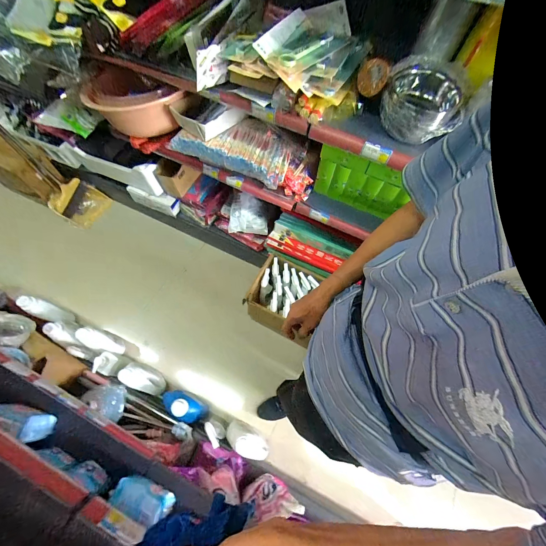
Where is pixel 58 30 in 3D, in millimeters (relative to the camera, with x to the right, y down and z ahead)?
(-628, -710, 775)

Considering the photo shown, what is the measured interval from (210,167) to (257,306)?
61.8 cm

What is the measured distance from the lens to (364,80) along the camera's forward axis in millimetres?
664

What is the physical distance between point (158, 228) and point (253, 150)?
3.470 ft

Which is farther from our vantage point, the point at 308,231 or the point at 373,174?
the point at 308,231

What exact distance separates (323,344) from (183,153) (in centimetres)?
90.9

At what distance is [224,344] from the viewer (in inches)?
61.77

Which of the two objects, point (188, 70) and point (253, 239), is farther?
point (253, 239)

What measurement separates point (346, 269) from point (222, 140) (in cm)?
72.8

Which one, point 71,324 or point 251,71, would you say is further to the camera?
point 71,324

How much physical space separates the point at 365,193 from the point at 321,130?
12.55 inches

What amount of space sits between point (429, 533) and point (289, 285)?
3.253 ft

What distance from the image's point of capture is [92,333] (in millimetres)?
1126

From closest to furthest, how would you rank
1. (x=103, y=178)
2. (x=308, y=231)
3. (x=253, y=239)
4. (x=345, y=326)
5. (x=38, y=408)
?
(x=345, y=326), (x=38, y=408), (x=308, y=231), (x=253, y=239), (x=103, y=178)

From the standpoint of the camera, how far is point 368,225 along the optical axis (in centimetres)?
97.0

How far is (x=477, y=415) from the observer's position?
0.20 metres

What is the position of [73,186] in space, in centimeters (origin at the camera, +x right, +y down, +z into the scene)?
(-119.5, -51.6, 158.7)

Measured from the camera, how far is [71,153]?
143.2cm

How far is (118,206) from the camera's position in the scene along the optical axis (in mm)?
1732

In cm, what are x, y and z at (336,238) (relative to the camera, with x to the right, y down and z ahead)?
(28.8, -15.8, 120.8)

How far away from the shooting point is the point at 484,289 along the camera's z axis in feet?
0.61

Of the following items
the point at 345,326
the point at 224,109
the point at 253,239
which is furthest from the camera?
the point at 253,239

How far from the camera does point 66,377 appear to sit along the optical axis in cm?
103.0
